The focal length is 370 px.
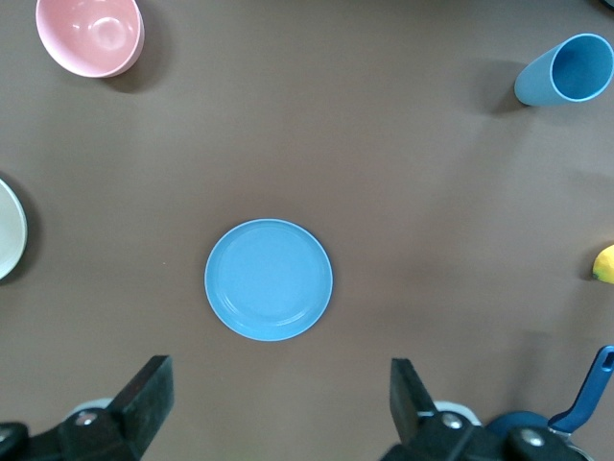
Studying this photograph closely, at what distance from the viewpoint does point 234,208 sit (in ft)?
1.914

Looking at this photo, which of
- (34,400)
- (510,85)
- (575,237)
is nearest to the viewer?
(510,85)

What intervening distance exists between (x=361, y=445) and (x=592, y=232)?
0.530 m

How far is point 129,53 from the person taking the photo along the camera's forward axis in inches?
20.51

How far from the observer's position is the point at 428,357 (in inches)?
24.80

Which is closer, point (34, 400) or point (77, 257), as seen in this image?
point (77, 257)

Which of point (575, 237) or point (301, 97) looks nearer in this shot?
point (301, 97)

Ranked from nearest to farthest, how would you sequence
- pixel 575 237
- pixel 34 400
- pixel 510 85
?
pixel 510 85 → pixel 575 237 → pixel 34 400

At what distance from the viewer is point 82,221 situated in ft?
1.919

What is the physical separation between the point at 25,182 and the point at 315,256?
0.467m

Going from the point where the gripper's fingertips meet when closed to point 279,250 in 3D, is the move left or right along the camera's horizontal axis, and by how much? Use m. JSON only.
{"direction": "left", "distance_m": 0.036}

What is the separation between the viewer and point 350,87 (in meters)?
0.552

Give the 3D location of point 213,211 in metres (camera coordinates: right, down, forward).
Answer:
(-0.151, -0.032, 0.584)

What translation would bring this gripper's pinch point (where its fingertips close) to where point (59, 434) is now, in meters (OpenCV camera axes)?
(-0.057, -0.005, -0.064)

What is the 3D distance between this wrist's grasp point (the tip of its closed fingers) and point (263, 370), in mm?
505

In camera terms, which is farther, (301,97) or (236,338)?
(236,338)

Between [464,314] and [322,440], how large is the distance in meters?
0.334

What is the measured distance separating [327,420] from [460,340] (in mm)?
268

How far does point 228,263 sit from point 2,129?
397 millimetres

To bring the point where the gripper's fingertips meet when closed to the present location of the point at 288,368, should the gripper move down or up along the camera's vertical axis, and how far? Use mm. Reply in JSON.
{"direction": "down", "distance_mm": 173}

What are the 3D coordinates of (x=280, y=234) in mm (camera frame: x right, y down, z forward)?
(-45, 4, 585)

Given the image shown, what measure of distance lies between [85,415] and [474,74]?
613 mm

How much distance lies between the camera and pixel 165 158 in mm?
569

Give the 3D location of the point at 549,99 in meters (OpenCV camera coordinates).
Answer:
(0.327, -0.180, 0.501)

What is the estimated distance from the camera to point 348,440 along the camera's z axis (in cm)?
65.8

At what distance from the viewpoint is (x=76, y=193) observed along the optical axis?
1.894 feet

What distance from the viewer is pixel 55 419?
2.123ft
